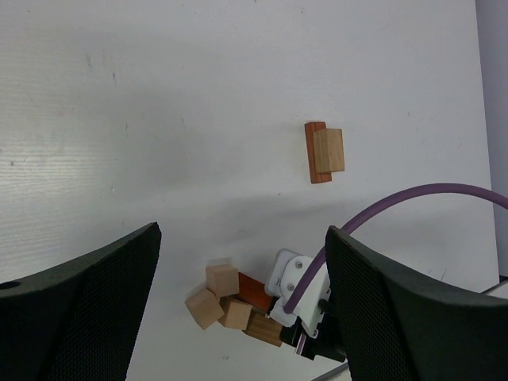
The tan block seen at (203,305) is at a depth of 13.8 inches.
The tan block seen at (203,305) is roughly 1.3 inches across.
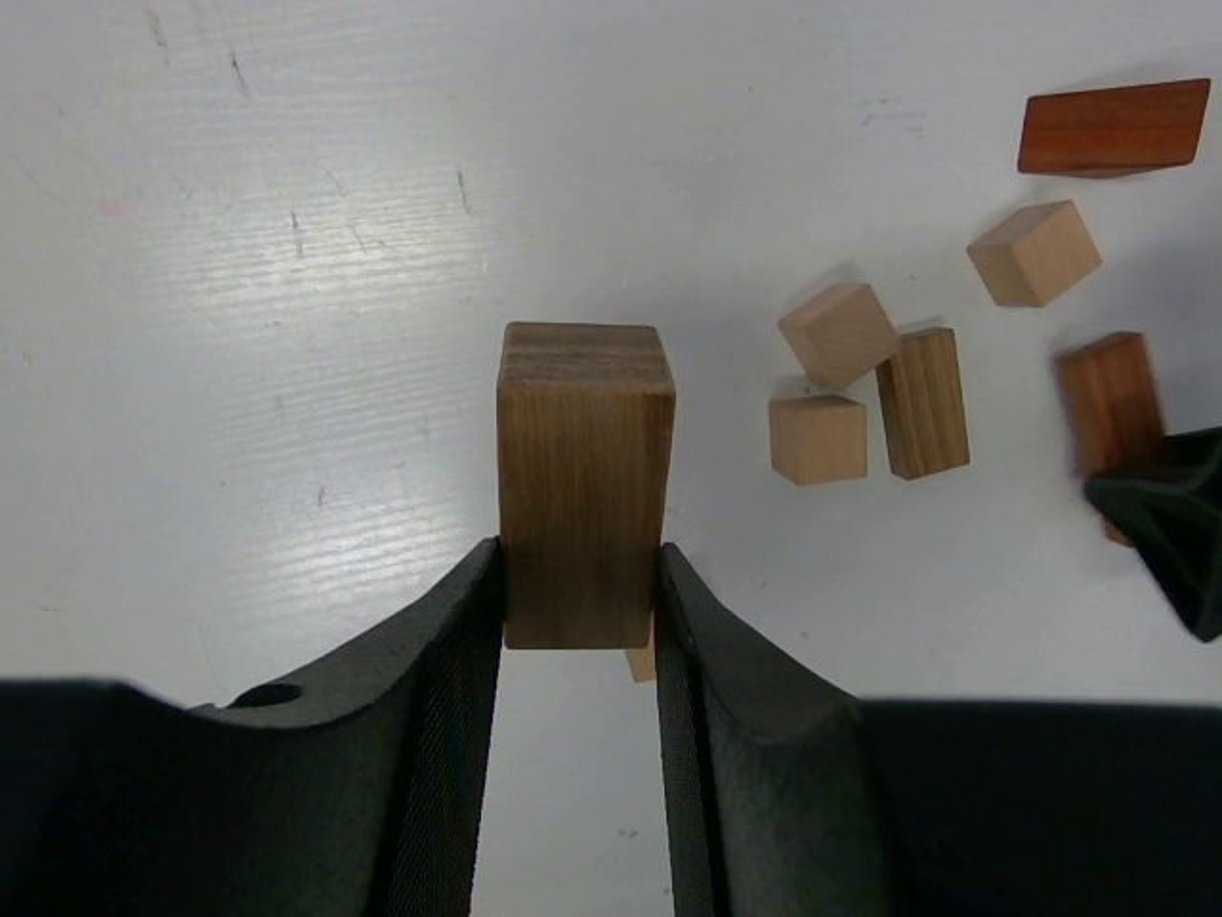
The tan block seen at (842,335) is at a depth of 11.2 inches.
